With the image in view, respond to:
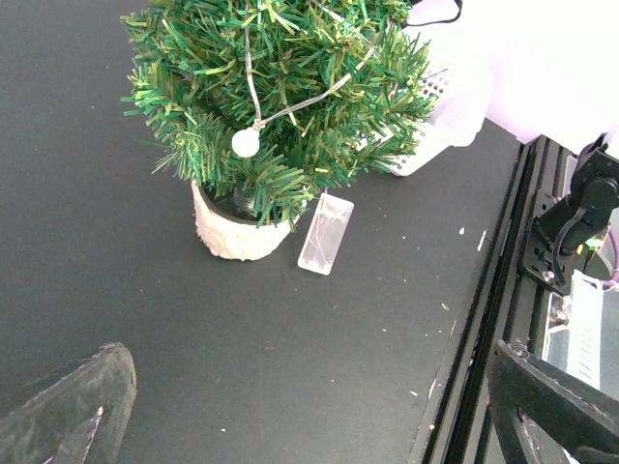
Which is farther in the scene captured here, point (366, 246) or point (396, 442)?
point (366, 246)

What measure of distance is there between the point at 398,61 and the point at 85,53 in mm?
454

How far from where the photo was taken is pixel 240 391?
30.0 cm

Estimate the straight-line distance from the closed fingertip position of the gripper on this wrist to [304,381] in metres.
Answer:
0.242

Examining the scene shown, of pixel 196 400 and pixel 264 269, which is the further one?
pixel 264 269

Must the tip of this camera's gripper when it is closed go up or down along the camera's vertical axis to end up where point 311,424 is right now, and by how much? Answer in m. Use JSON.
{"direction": "down", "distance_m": 0.118}

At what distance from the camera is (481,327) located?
42.4 centimetres

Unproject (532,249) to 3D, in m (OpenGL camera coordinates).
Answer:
(0.295, -0.020, -0.501)

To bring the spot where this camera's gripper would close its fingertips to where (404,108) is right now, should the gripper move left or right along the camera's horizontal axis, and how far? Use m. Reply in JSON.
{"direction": "right", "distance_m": 0.061}

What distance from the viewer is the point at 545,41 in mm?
667

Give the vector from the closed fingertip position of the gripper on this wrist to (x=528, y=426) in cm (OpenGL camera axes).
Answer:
(4.6, -0.8, 1.6)

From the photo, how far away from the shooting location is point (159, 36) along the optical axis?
231 millimetres

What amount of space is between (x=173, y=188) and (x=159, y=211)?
0.033m

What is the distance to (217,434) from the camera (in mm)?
278

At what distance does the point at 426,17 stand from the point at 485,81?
0.136 metres

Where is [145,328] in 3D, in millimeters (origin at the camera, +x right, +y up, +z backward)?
(-133, -75, -306)

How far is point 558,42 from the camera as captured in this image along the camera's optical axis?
25.94 inches

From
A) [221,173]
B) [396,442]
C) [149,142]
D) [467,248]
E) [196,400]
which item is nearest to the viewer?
[221,173]

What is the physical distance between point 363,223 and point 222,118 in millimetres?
257

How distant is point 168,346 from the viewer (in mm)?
304

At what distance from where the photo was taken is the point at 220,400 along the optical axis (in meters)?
0.292

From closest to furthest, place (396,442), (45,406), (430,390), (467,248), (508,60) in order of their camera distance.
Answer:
(45,406)
(396,442)
(430,390)
(467,248)
(508,60)

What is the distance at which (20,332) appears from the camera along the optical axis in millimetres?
278

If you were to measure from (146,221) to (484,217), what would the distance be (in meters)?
0.436

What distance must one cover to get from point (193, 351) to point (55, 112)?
0.310m

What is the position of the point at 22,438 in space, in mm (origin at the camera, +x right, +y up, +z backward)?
(-46, -33, -60)

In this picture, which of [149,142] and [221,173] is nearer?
[221,173]
